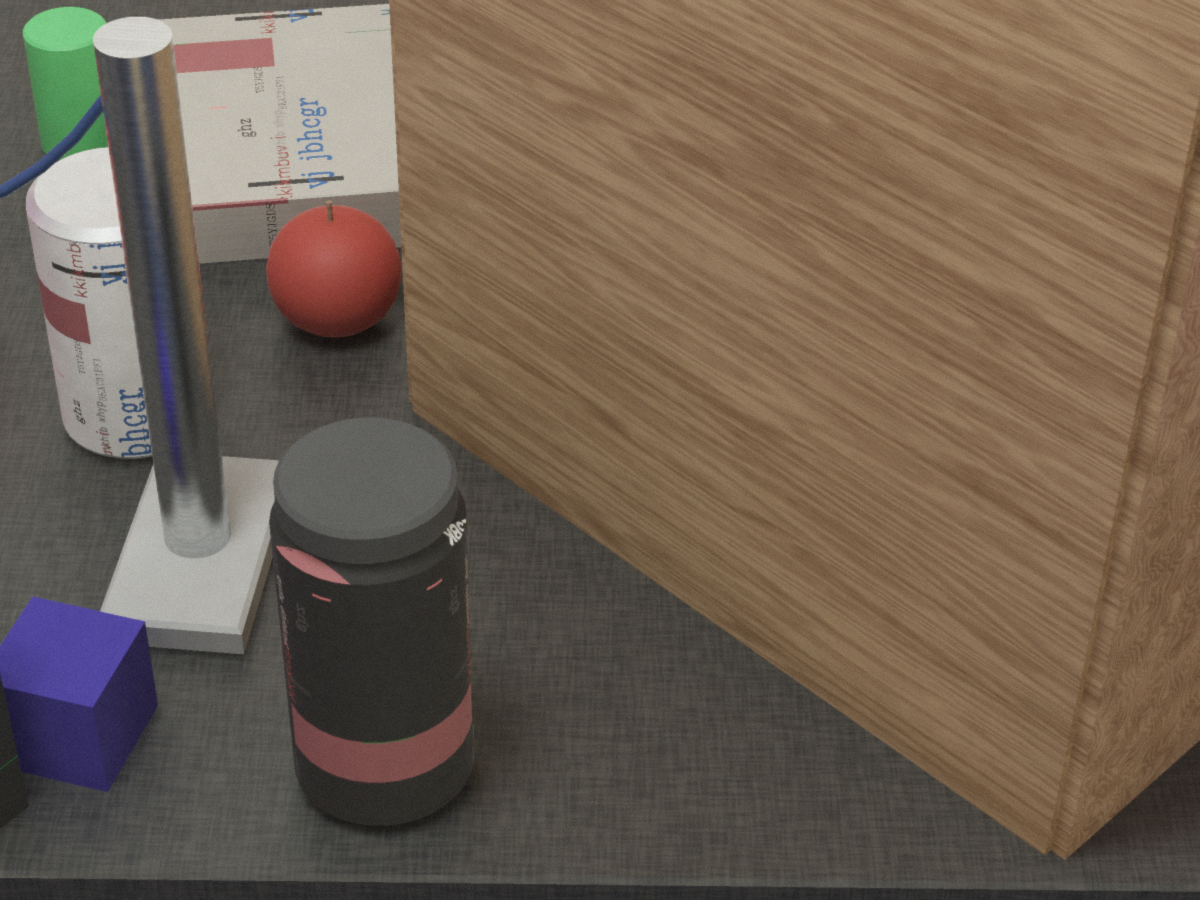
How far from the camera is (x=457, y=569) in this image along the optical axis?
832 millimetres

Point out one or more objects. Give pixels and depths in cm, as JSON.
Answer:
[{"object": "block", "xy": [76, 691], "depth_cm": 88.3}]

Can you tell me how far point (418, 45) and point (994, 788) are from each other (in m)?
0.357

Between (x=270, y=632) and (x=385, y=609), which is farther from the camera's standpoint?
(x=270, y=632)

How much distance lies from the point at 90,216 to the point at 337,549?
244mm

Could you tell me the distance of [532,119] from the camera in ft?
2.988

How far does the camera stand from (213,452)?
95.4 centimetres

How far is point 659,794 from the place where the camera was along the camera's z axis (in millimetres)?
910

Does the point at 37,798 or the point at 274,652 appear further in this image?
the point at 274,652

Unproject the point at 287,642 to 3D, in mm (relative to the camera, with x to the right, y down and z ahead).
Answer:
(-109, 67, 851)

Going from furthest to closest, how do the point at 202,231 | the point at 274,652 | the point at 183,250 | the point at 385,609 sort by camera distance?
the point at 202,231 > the point at 274,652 > the point at 183,250 > the point at 385,609

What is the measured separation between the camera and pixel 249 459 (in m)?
1.028

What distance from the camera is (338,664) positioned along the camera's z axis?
0.836m

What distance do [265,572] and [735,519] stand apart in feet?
0.647

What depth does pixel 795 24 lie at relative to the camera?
783 mm

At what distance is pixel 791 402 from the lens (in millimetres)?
875

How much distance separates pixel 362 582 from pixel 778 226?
187mm

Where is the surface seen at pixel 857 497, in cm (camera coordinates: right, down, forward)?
(9.2, 1.7, 87.3)
